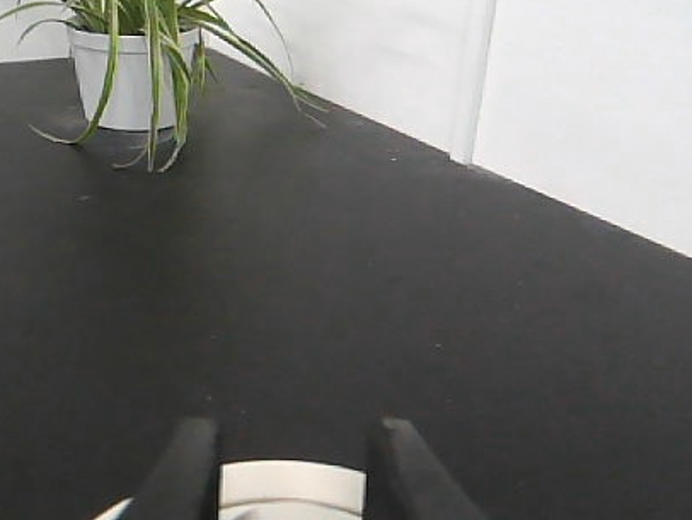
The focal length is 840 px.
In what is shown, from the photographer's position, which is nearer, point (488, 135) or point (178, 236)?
point (178, 236)

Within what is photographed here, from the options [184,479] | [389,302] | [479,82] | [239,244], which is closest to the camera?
[184,479]

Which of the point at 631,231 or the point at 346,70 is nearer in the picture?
the point at 631,231

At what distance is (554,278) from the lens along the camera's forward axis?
2.703ft

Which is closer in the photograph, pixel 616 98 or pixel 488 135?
pixel 616 98

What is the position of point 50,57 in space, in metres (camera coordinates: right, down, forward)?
(-0.524, -0.361, 1.479)

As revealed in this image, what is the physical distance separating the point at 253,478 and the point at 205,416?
17.52 inches

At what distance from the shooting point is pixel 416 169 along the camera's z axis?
1.083m

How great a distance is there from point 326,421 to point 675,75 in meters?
0.524

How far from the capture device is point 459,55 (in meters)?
1.111

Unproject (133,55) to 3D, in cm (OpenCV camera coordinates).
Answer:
(-27.6, -26.7, 108.9)

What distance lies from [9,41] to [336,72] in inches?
22.54

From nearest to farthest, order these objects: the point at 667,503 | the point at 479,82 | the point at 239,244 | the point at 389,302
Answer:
the point at 667,503 < the point at 389,302 < the point at 239,244 < the point at 479,82

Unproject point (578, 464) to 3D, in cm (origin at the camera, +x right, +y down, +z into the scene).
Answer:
(15.4, 13.6, 57.2)

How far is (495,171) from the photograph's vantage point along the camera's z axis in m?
1.093

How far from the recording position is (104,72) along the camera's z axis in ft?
3.623

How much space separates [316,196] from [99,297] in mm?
325

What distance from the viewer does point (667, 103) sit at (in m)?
0.878

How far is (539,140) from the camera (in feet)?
3.368

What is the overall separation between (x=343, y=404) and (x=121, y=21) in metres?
0.700

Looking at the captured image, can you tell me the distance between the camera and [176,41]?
107.5 cm

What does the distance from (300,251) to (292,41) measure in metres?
0.686

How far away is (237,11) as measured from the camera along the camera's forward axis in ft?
5.003
